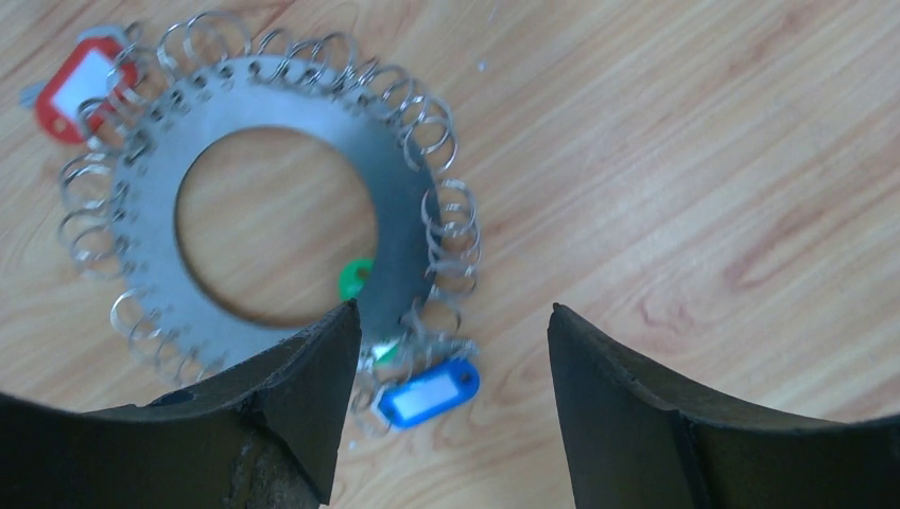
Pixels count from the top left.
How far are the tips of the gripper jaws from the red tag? Approx. 17.9 cm
